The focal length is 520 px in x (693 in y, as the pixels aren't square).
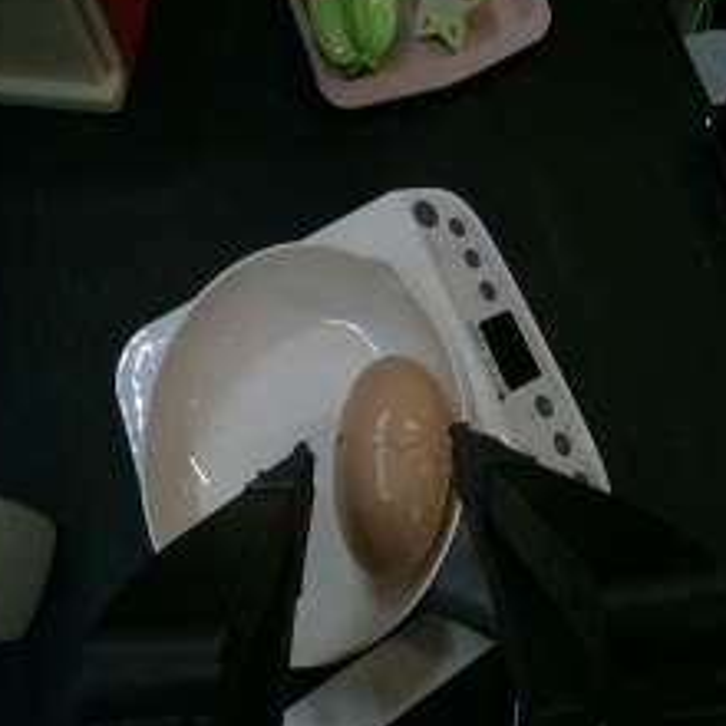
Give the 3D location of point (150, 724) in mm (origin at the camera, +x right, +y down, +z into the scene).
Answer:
(-29, 36, 69)

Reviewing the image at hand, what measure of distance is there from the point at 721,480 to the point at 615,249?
3.87 inches

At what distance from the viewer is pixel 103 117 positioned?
297mm

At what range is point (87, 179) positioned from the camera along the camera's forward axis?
0.930 ft

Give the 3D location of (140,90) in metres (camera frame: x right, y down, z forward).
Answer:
(-0.128, -0.118, 0.302)

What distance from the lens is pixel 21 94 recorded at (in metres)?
0.289

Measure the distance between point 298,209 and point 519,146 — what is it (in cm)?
12.5

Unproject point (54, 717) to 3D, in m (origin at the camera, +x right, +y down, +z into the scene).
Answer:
(-0.126, 0.109, 0.211)

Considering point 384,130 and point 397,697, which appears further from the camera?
point 384,130

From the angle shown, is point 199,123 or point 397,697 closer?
point 397,697

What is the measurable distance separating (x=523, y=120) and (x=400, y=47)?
0.077m

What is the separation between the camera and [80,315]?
26.0cm

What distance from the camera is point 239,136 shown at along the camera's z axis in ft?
0.955

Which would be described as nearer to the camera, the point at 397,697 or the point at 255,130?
the point at 397,697

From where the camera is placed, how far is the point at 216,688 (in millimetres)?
69

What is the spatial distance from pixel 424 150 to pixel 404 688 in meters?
0.204

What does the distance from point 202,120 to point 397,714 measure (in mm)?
249

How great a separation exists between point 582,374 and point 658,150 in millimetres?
117

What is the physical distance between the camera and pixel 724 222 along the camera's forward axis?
27.0 cm

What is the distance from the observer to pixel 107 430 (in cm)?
24.3

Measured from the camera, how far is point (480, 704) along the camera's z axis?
20.3 cm
